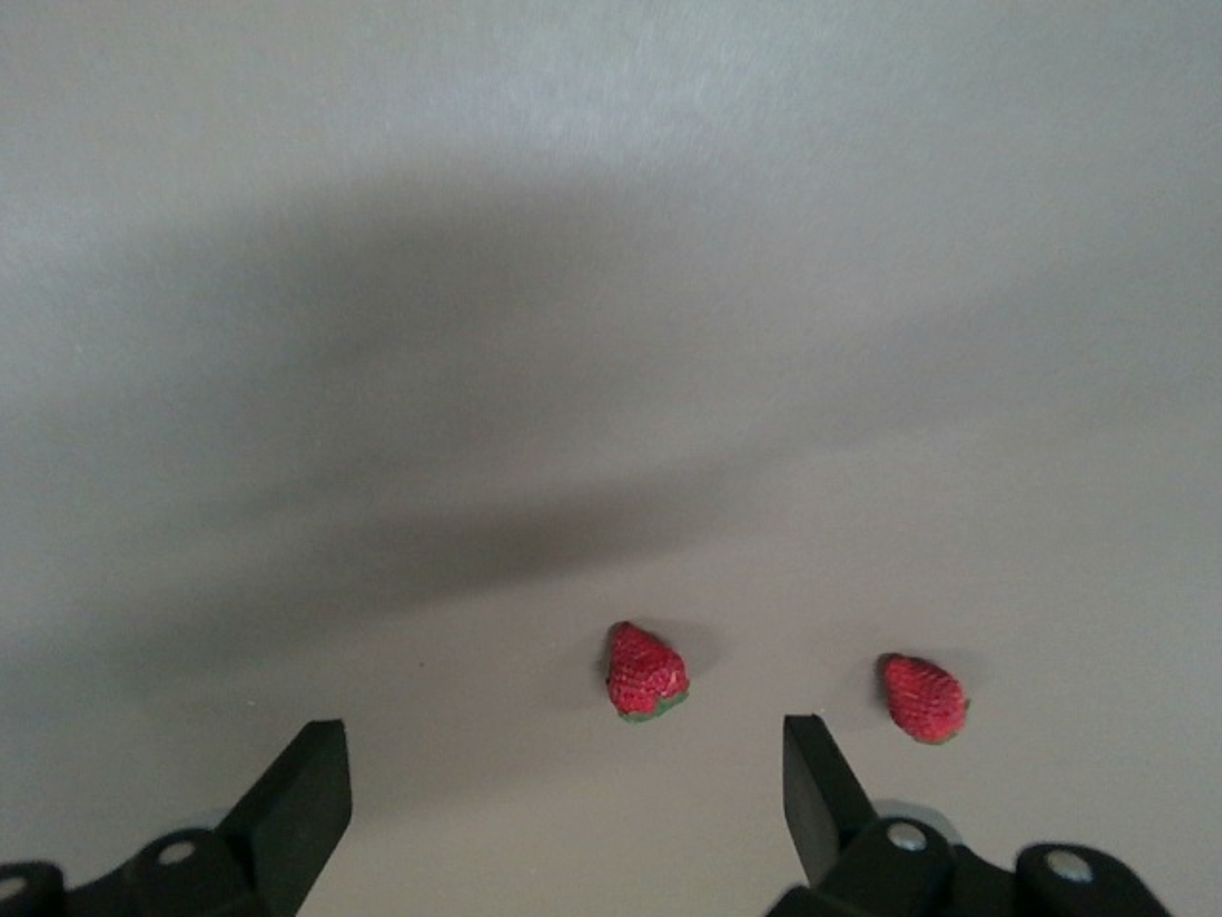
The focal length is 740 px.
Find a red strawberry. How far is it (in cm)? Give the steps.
Pixel: (646, 673)
Endpoints: (632, 625), (655, 714)
Apparent size = √((655 - 632)² + (714 - 625)²) = 92 px
Physical size ≈ 3.5 cm
Distance from the camera = focal length × physical size / apparent size = 740 × 3.5 / 92 = 28.2 cm
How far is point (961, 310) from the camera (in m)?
0.260
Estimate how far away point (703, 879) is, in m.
0.357
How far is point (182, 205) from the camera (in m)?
0.225
